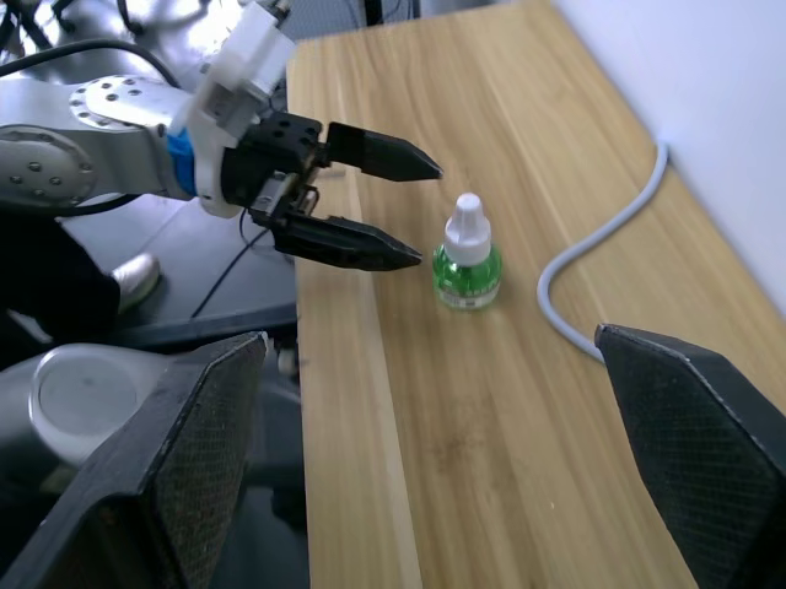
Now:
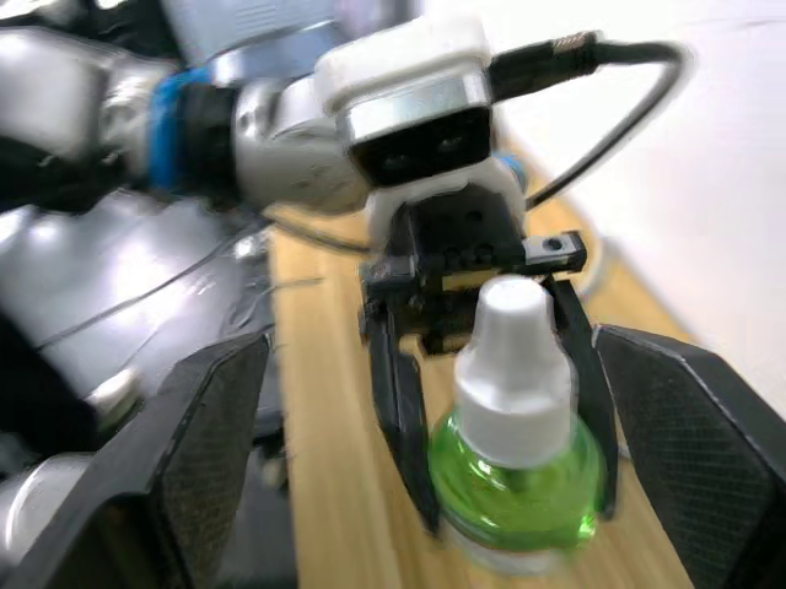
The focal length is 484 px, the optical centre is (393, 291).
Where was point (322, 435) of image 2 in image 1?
[330, 335]
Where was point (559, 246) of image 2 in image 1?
moved
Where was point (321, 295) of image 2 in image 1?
[339, 186]
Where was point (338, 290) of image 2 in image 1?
[358, 182]
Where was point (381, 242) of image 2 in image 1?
moved
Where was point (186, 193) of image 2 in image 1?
moved
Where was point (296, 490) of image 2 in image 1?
[301, 388]
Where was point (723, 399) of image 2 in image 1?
on the gripper
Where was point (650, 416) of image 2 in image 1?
on the gripper
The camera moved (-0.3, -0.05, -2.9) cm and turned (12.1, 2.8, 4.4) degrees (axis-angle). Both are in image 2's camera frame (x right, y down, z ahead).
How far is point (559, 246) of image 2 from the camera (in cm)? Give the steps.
Match in image 1: it moved, so can't triangulate
Depth by eye ≈ 16.7 cm
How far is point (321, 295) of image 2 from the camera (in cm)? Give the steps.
Match in image 1: (339, 186)
Lens distortion: small
Without the rotation = (339, 186) rotated by (-12.1, -2.8, -4.4) degrees = (312, 295)
Parallax in x = 312 - 321 = -9 px, too small to triangulate
Depth by eye ≈ 45.4 cm
